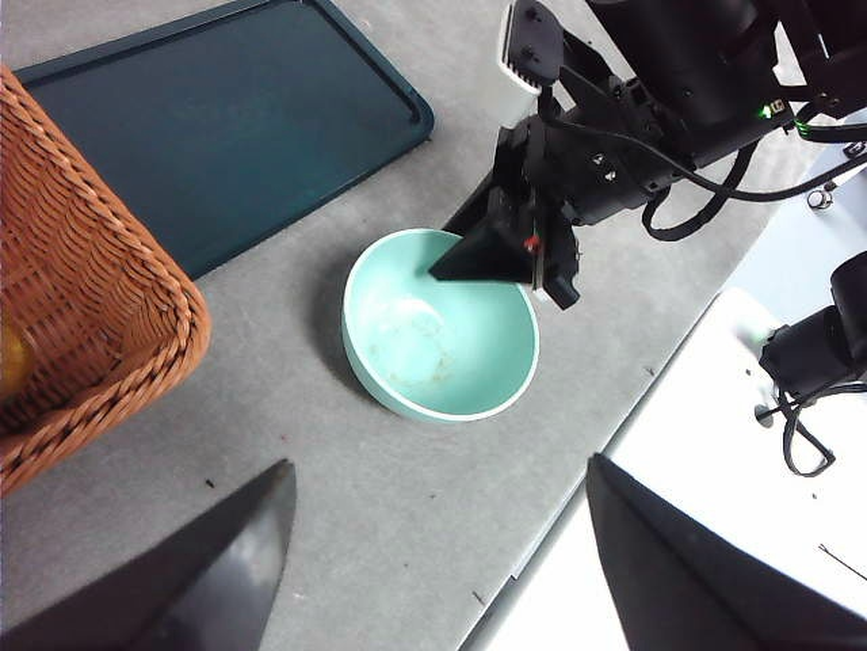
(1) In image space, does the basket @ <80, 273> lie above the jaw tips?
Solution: yes
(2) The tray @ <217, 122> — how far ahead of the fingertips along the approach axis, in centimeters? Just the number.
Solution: 32.5
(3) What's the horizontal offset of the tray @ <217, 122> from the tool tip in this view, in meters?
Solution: left 0.151
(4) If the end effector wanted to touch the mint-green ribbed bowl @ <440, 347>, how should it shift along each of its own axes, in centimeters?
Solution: left 0.3, down 8.5, forward 27.1
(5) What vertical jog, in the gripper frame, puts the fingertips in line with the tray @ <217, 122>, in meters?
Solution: up 0.054
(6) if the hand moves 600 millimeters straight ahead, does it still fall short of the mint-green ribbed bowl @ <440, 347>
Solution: no
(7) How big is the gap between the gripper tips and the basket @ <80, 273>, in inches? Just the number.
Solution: 10.5
